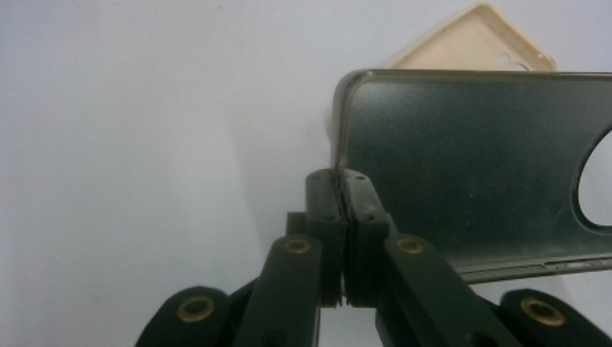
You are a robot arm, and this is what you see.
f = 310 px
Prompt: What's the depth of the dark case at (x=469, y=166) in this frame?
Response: 10.5 centimeters

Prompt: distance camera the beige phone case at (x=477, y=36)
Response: 23.8 centimeters

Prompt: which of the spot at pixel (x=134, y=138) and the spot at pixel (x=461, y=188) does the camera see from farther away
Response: The spot at pixel (x=134, y=138)

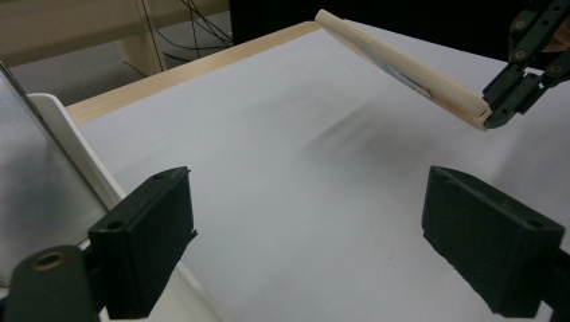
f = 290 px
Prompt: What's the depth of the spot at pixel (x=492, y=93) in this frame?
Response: 20.5 centimeters

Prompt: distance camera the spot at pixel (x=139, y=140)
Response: 32.6 centimeters

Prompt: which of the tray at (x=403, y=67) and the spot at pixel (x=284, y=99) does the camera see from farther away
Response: The spot at pixel (x=284, y=99)

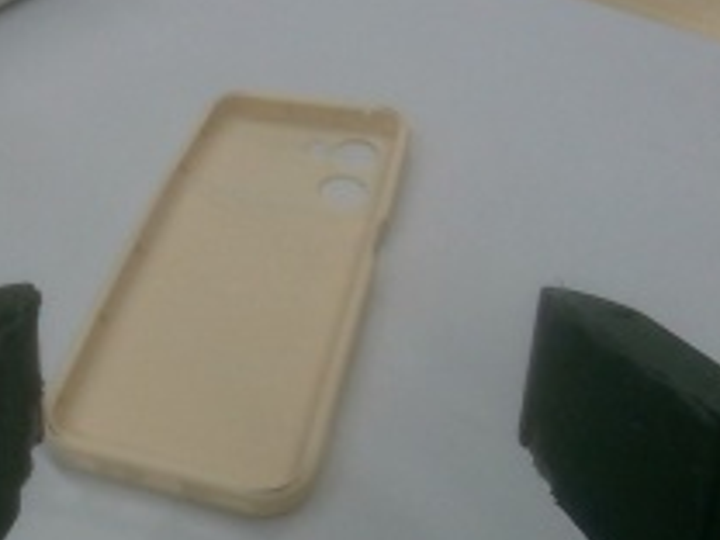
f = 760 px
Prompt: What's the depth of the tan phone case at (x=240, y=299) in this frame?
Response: 24.7 centimeters

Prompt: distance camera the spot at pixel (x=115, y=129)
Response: 30.4 centimeters

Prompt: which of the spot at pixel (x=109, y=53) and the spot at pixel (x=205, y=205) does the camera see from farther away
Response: The spot at pixel (x=109, y=53)

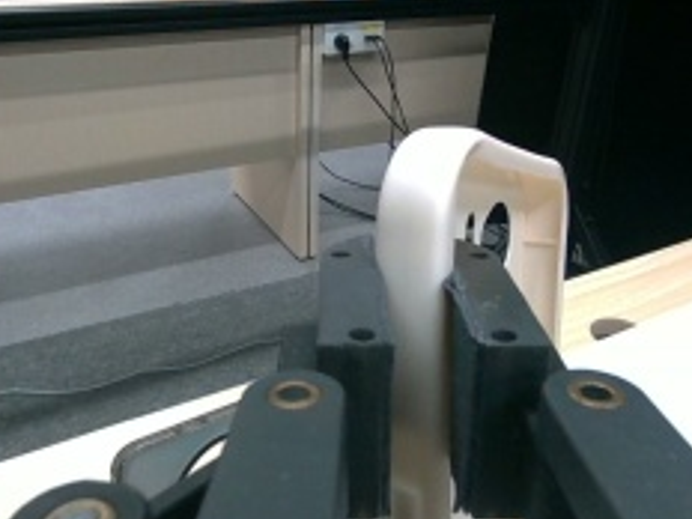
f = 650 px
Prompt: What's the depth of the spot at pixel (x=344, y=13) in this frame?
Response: 115.7 centimeters

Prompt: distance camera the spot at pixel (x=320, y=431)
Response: 6.3 centimeters

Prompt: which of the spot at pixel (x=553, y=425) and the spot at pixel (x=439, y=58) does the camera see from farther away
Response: The spot at pixel (x=439, y=58)

